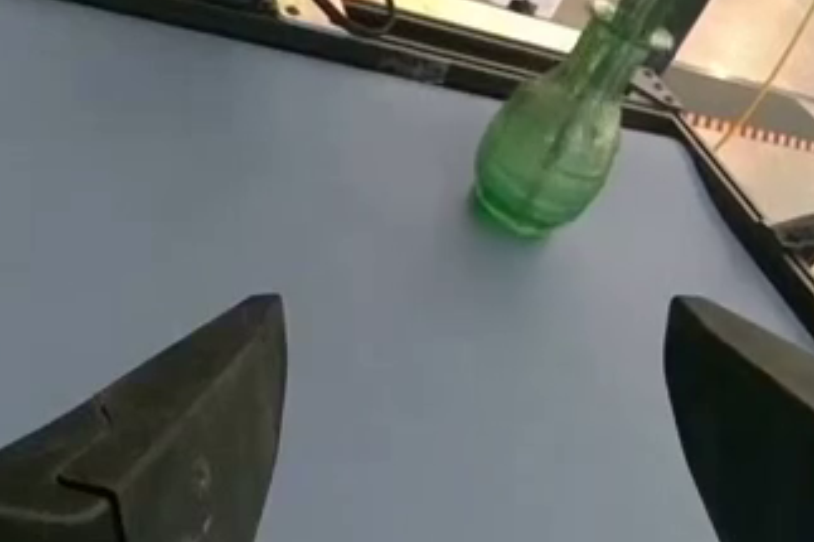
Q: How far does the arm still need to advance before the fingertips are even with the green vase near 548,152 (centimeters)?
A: 32.0 centimeters from the fingertips.
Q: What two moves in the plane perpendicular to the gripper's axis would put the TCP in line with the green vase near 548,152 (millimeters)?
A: The gripper should go 64 millimeters to the right and 77 millimeters down.
